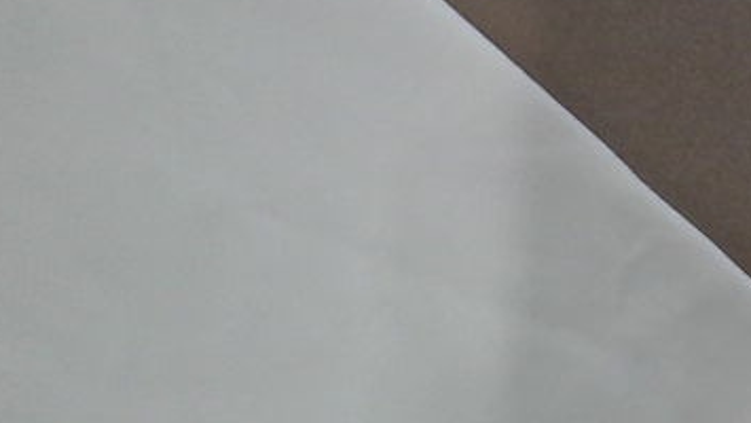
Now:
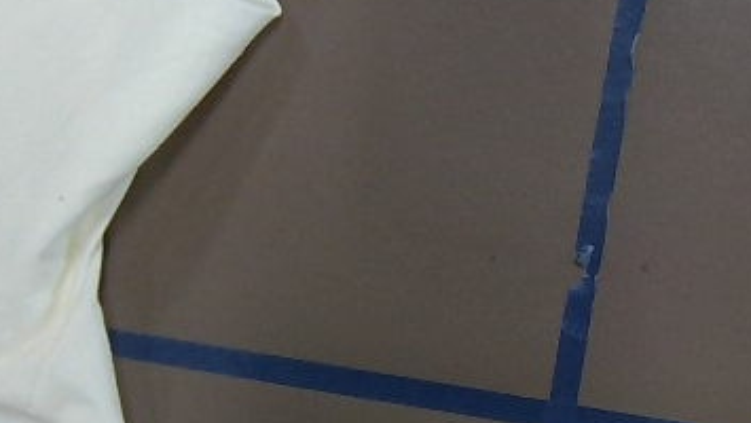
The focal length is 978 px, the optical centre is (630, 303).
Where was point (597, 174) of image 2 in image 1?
out of view
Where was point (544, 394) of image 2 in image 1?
out of view
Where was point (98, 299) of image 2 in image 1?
out of view
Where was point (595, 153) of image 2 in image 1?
out of view
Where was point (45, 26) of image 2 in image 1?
out of view
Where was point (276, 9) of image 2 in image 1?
out of view
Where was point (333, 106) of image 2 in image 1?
out of view
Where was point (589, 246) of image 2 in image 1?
out of view
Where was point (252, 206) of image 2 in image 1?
out of view
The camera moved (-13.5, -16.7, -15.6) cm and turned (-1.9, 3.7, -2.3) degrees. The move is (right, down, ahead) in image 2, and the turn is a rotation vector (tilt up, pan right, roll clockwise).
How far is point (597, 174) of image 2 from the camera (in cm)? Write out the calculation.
Match in image 1: out of view, so can't triangulate
Depth ≈ 35.1 cm
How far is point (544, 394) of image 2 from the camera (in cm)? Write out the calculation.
Match in image 1: out of view, so can't triangulate
Depth ≈ 34.8 cm
